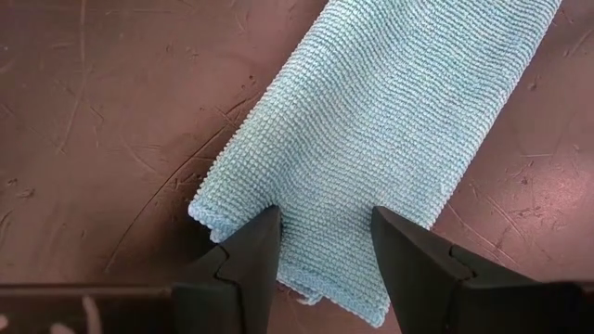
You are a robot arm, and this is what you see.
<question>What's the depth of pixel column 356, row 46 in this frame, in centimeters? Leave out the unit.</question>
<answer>11.1</answer>
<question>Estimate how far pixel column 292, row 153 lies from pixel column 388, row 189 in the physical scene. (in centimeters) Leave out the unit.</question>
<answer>4.0</answer>
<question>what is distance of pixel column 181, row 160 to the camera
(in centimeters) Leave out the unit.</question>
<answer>10.3</answer>
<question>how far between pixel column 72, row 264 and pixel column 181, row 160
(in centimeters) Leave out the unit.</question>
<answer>4.8</answer>
